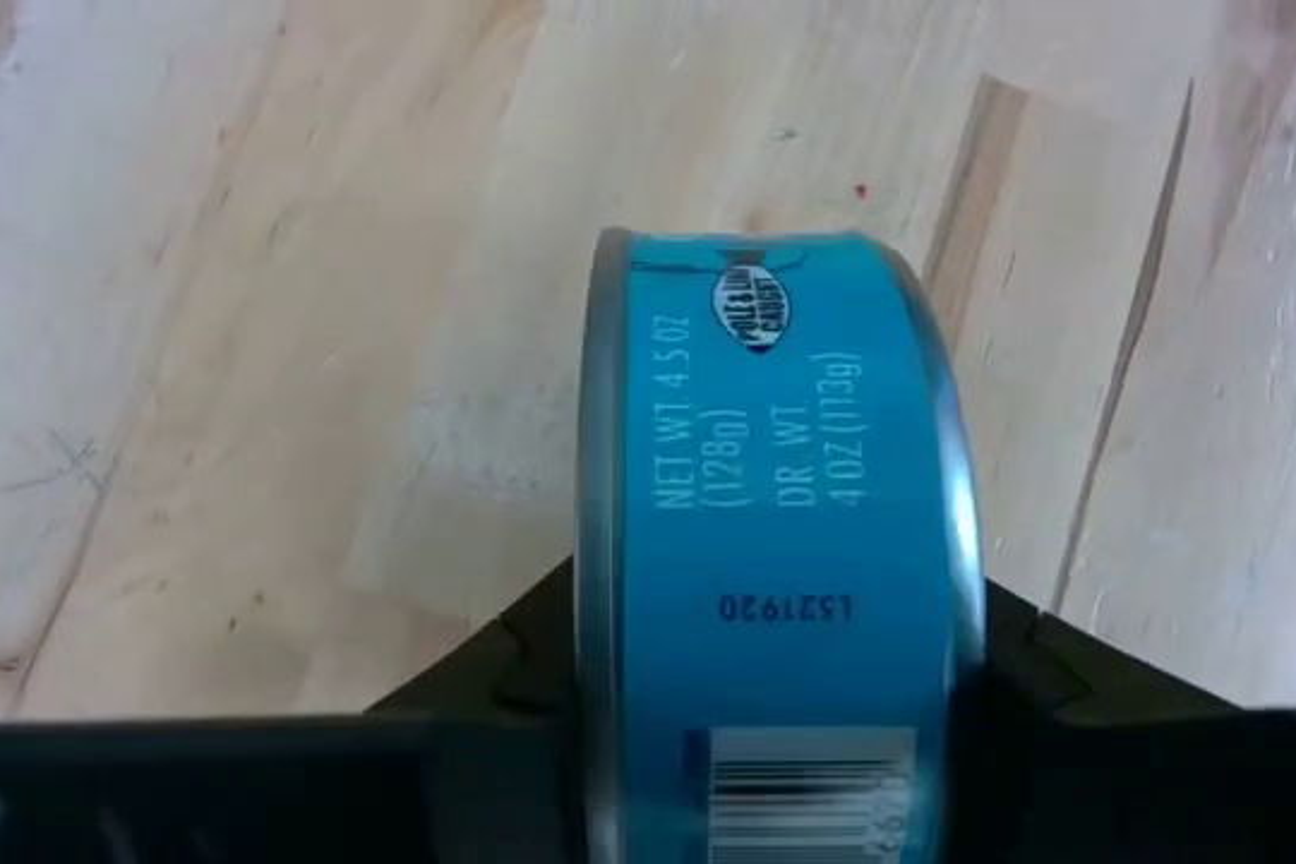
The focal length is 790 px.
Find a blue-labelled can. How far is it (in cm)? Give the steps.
Pixel: (781, 613)
Edges: (577, 547), (977, 547)
Size in the image = 977 - 577 = 400 px
Physical size ≈ 3.4 cm
Distance from the camera = focal length * physical size / size in the image = 790 * 3.4 / 400 = 6.7 cm
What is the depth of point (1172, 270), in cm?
15.9
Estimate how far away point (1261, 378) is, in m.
0.159
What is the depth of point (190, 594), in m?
0.139
